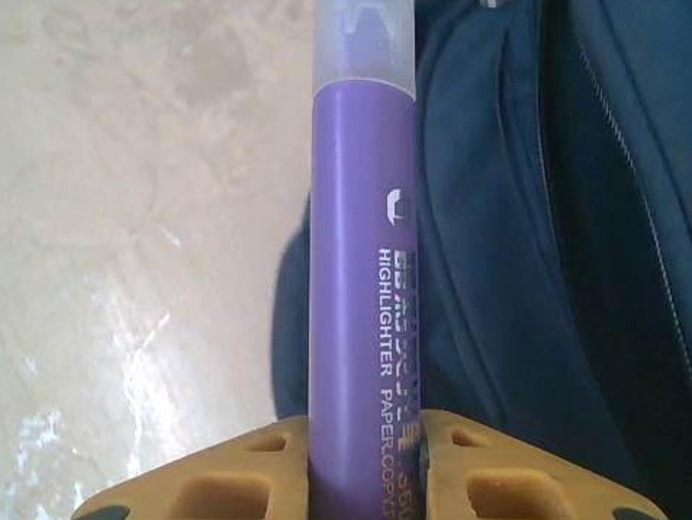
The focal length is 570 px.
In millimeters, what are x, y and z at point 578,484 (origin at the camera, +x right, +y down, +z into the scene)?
(28, 27, 69)

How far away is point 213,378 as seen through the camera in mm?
252

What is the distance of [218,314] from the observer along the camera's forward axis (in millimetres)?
260

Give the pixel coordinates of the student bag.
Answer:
(660,253)

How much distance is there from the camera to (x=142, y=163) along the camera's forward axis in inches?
11.41

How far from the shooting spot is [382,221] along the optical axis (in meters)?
0.074

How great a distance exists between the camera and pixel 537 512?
2.84 inches

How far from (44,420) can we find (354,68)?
0.813 feet

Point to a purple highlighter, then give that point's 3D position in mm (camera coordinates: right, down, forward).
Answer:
(363, 253), at (2, -1, 73)

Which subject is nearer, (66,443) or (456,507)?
(456,507)

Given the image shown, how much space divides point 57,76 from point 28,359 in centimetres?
15.5

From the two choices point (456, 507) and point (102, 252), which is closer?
point (456, 507)

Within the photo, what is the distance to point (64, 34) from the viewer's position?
323 mm

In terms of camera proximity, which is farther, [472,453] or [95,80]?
[95,80]

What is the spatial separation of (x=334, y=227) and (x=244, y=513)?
0.039 m

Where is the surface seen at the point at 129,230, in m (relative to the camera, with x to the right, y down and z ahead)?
(-0.105, -0.015, 0.280)

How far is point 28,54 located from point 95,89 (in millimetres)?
53

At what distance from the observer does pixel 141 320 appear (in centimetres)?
26.6

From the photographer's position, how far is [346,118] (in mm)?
75
